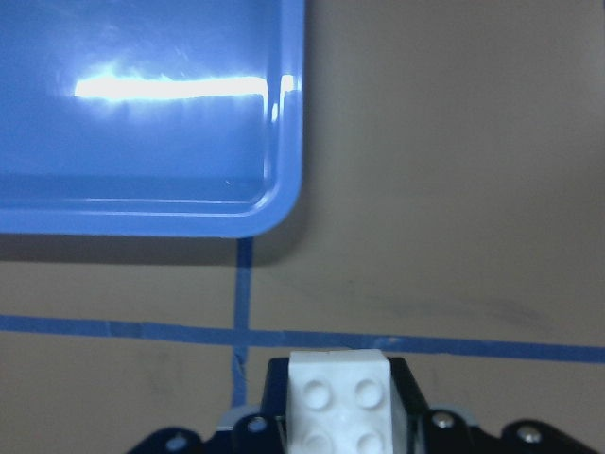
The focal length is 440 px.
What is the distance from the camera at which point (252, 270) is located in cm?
27.7

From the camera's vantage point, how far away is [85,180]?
0.288 metres

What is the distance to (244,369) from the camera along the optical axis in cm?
27.0

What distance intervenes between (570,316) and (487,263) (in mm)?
58

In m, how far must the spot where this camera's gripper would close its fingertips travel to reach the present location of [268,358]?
0.117

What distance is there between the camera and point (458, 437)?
0.346ft

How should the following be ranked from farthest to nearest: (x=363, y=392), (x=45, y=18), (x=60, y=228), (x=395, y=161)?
1. (x=45, y=18)
2. (x=395, y=161)
3. (x=60, y=228)
4. (x=363, y=392)

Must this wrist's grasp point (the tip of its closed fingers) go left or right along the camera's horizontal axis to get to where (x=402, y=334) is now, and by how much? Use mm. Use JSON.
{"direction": "right", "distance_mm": 48}

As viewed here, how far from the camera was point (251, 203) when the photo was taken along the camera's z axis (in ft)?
0.899

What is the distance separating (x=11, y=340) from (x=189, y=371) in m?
0.116

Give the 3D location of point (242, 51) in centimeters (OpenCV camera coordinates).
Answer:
(-4.2, -11.8, 29.5)

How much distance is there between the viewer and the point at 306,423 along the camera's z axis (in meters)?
0.135

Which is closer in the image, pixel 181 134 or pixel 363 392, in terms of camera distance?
pixel 363 392

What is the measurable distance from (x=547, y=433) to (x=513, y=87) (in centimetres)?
24.4

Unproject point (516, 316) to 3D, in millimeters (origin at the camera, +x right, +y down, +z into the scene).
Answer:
(129, 55, 268)

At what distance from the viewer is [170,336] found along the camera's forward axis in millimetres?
274

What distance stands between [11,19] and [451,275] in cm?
34.5

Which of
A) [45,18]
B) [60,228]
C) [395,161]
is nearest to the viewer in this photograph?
[60,228]

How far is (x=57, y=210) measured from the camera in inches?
10.12

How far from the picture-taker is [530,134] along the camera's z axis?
0.282 m

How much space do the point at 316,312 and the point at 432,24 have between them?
206mm

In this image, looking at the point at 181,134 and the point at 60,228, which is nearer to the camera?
the point at 60,228

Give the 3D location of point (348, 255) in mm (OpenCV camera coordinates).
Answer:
(28, 18, 276)

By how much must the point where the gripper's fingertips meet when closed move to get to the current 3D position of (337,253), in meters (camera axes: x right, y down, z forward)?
(0.009, -0.041, 0.117)

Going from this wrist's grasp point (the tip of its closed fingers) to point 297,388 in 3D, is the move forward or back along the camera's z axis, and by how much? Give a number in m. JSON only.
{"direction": "back", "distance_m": 0.023}

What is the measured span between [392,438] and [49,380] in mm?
233

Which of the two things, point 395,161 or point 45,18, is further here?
point 45,18
